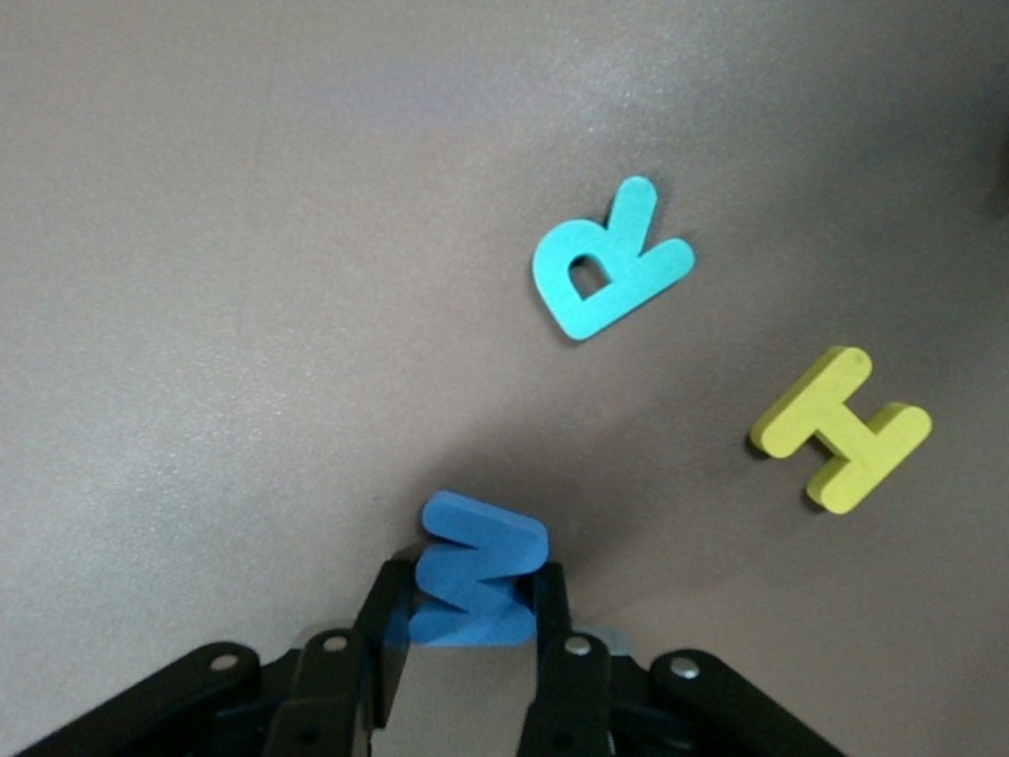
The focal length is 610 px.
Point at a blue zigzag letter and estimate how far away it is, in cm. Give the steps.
Location: (478, 573)
Edges: (472, 645), (488, 504)
Size in pixels = sqrt((488 - 472)^2 + (645 - 504)^2) = 142 px
Actual size: about 3.6 cm
Depth = focal length * actual size / size in pixels = 610 * 3.6 / 142 = 15.5 cm
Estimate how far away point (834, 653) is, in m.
0.156
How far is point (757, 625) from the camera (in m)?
0.156
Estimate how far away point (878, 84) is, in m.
0.137
